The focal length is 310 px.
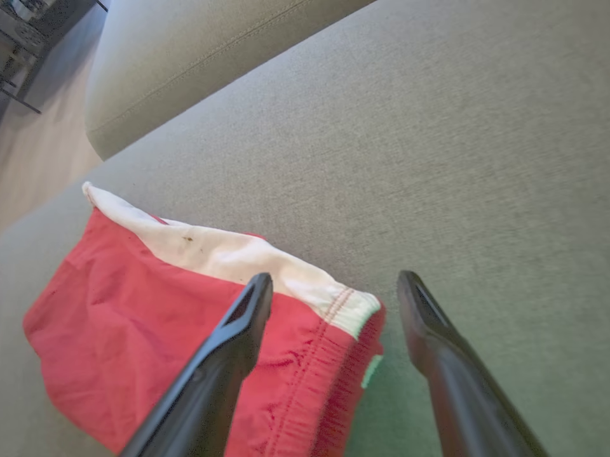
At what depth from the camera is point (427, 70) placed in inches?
8.48

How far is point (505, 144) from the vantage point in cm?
16.8

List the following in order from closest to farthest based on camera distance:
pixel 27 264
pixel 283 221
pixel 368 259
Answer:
pixel 368 259, pixel 283 221, pixel 27 264

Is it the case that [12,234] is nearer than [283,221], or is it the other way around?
[283,221]

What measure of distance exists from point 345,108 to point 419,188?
0.09 meters

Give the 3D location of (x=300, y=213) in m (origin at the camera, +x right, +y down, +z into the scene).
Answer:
(-0.003, -0.010, 0.211)

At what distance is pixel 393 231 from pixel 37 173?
1.86 m

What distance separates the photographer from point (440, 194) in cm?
17.3

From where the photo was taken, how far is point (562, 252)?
135 mm

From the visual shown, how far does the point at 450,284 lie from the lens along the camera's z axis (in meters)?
0.15

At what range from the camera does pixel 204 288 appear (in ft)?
0.57

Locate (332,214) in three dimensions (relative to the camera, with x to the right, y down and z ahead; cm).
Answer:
(1.7, -0.9, 19.9)

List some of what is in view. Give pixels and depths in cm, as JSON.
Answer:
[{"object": "garment", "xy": [144, 317], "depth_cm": 19.5}]

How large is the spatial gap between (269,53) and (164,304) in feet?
1.30

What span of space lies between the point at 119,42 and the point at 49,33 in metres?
2.44

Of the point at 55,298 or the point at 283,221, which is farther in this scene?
the point at 55,298

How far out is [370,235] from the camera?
0.18 meters

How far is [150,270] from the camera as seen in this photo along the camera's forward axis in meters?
0.21
